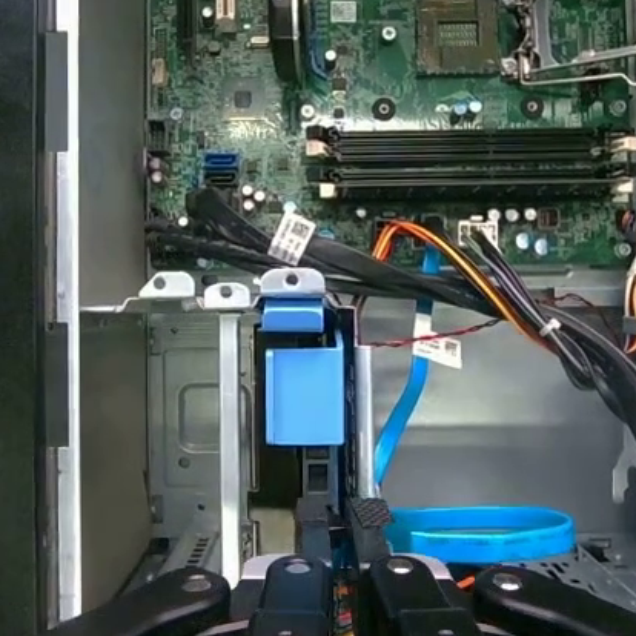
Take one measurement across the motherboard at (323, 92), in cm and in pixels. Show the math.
True span ≈ 24.3 cm
Edges: (149, 92), (629, 92)
Apparent span = 629 - 149 = 480 px
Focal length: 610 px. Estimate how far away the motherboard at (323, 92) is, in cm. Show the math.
Depth = focal length × true span / apparent span = 610 × 24.3 / 480 = 30.9 cm
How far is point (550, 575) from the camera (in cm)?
29.6
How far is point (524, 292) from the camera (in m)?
0.254
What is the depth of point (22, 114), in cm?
15.2
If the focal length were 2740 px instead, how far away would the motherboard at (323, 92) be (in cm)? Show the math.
Depth = focal length × true span / apparent span = 2740 × 24.3 / 480 = 138.7 cm
